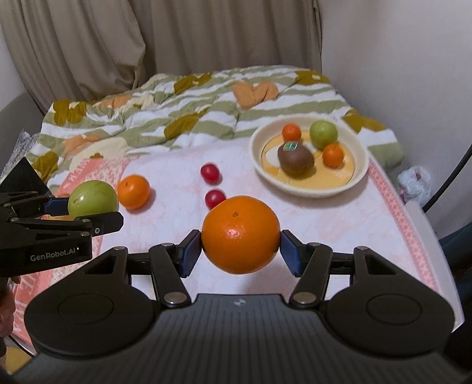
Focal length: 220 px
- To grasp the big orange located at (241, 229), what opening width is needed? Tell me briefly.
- It's about 48 mm across.
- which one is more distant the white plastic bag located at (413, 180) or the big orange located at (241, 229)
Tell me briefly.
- The white plastic bag, it's more distant.
